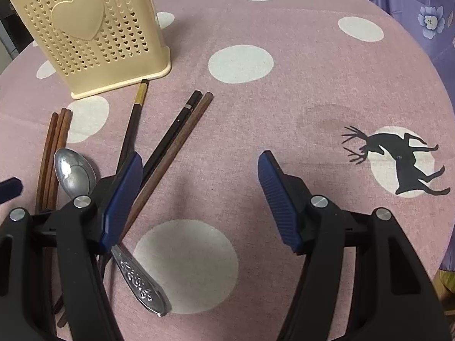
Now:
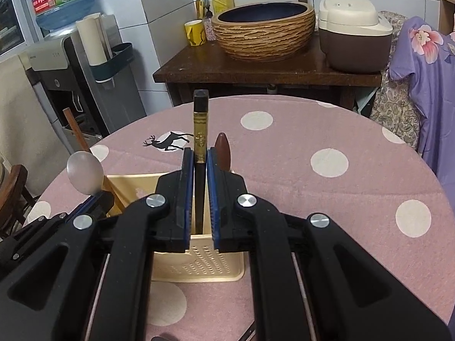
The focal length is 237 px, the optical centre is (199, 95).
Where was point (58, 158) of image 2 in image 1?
hidden
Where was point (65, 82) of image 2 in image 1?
hidden
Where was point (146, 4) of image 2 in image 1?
out of view
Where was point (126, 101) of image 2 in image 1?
hidden
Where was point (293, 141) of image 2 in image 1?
out of view
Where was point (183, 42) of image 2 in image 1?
out of view
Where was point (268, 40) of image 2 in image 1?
out of view
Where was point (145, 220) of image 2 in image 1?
on the gripper
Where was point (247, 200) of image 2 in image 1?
on the gripper
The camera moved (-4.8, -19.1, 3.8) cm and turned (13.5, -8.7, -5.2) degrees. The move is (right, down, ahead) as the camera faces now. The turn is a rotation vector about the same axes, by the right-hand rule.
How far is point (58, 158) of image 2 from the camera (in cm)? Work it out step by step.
Same point in image 1: hidden, so can't triangulate
Depth by eye: about 98.1 cm
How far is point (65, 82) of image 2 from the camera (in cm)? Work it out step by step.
Same point in image 1: hidden, so can't triangulate
Depth by eye: about 78.9 cm
